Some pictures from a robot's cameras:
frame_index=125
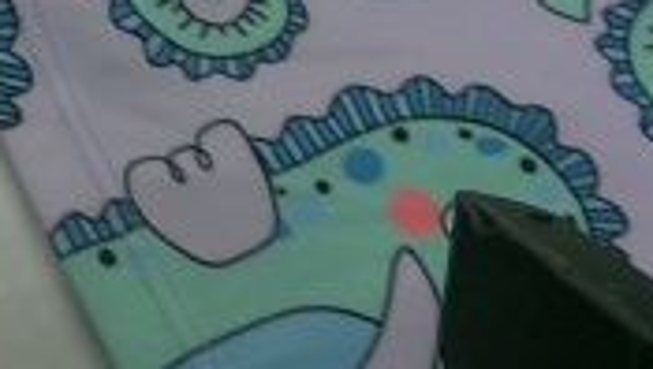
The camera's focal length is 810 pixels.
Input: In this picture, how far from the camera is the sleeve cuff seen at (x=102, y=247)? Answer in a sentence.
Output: Seen from the camera, the sleeve cuff seen at (x=102, y=247) lies at a depth of 123 mm.
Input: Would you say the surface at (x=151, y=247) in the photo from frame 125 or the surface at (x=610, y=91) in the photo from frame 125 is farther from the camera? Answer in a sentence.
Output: Looking at the surface at (x=151, y=247) in the photo from frame 125 and the surface at (x=610, y=91) in the photo from frame 125, the one further back is the surface at (x=610, y=91) in the photo from frame 125.
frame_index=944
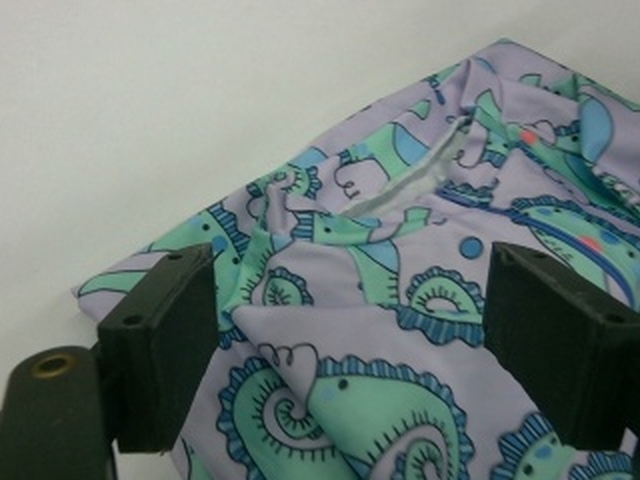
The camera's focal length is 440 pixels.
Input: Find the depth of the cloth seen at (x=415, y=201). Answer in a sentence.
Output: The picture puts the cloth seen at (x=415, y=201) at a depth of 188 mm.
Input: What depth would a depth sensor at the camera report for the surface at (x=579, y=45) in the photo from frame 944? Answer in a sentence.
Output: Judging by eye, the surface at (x=579, y=45) in the photo from frame 944 is 286 mm from the camera.
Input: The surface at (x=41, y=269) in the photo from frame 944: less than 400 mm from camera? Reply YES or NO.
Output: YES
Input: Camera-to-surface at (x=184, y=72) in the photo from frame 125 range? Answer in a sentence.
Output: Seen from the camera, the surface at (x=184, y=72) in the photo from frame 125 lies at a depth of 138 mm.
